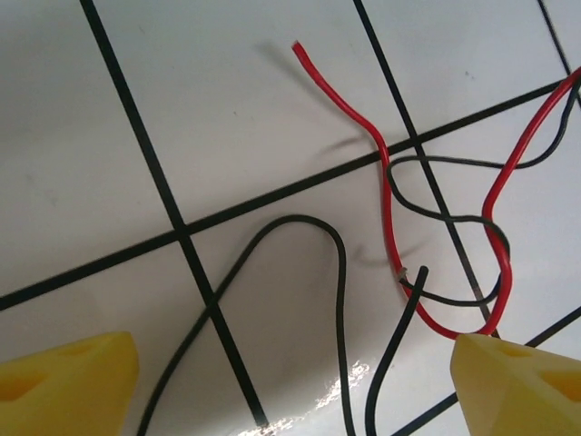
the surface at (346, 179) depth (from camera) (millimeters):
137
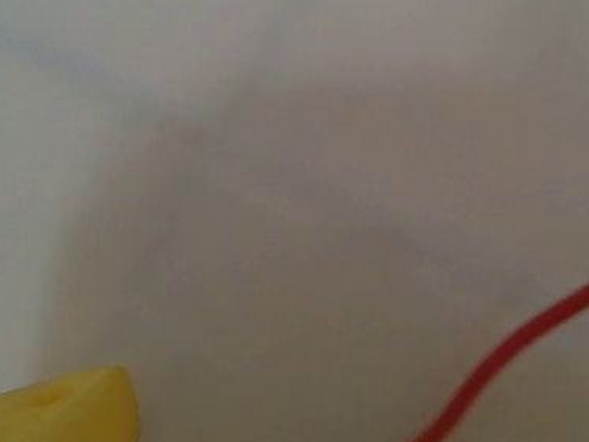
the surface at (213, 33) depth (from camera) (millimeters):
109
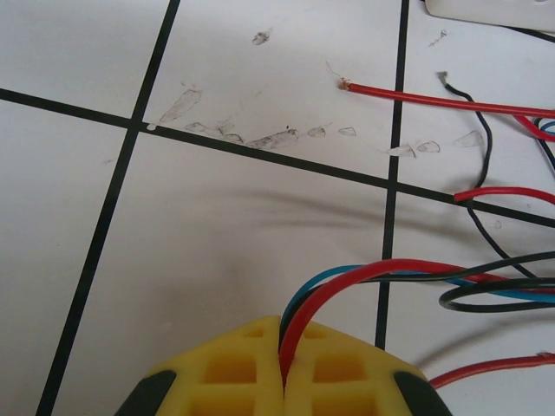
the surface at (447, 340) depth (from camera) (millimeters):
124
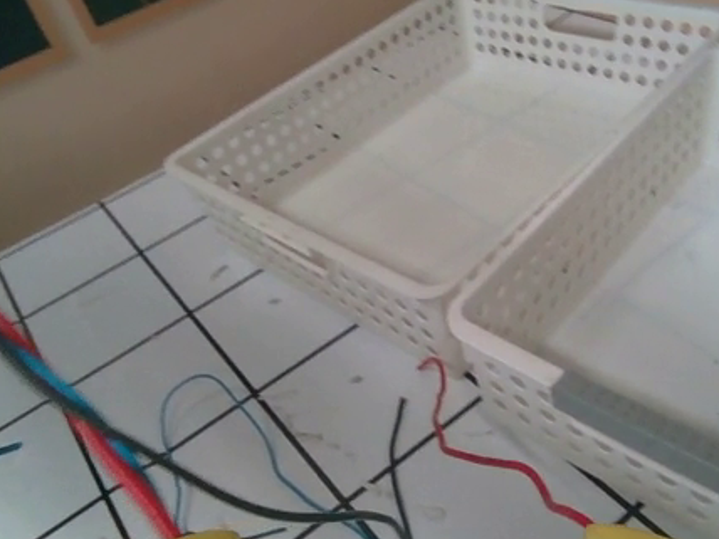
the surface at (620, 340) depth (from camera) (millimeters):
367
